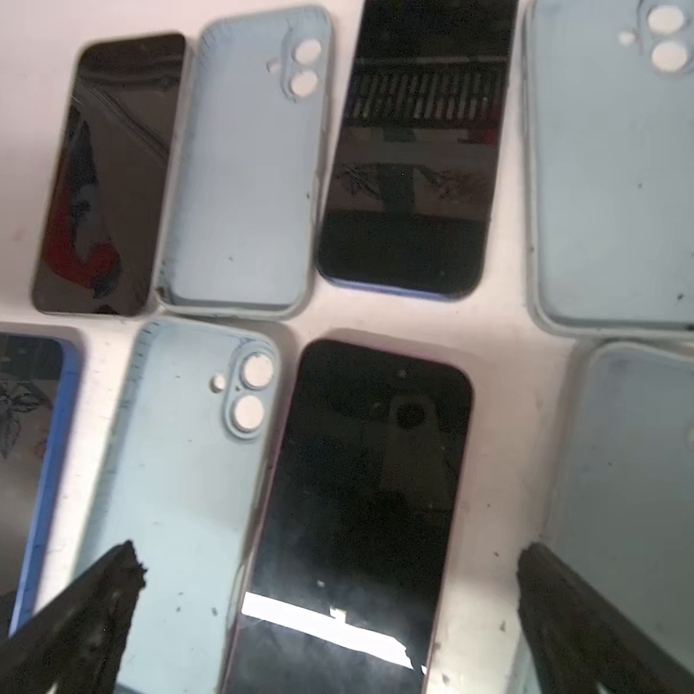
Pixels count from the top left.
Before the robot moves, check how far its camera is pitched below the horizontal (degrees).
77
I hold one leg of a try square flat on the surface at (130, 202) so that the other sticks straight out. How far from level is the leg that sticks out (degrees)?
89
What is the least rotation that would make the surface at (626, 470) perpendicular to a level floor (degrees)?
90
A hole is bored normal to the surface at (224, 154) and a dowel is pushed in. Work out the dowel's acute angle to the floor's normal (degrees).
1
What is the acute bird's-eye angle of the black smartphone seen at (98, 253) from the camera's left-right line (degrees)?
86
